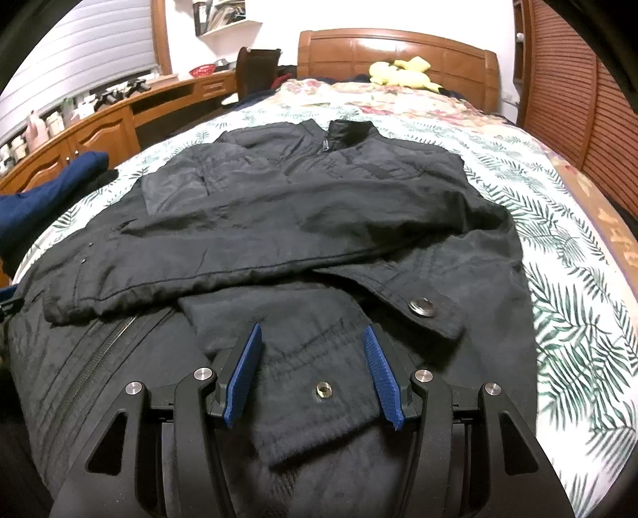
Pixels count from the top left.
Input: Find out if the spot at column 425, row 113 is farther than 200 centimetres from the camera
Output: no
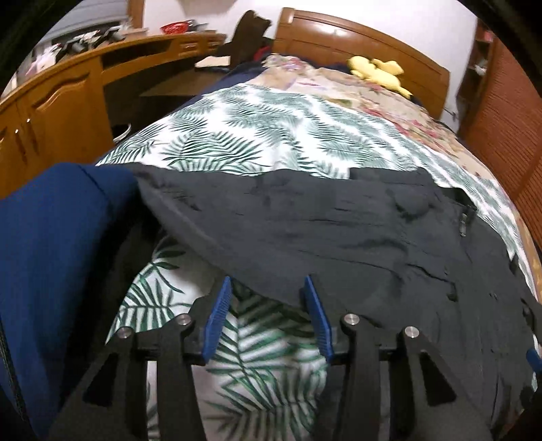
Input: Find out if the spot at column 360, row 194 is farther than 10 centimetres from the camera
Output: yes
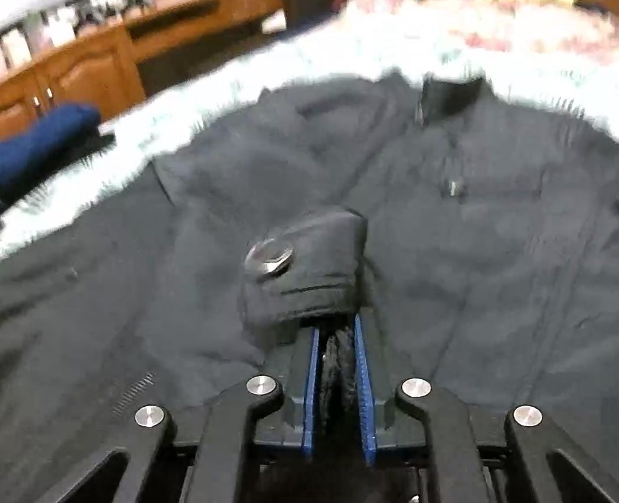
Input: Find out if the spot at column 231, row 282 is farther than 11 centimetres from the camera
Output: yes
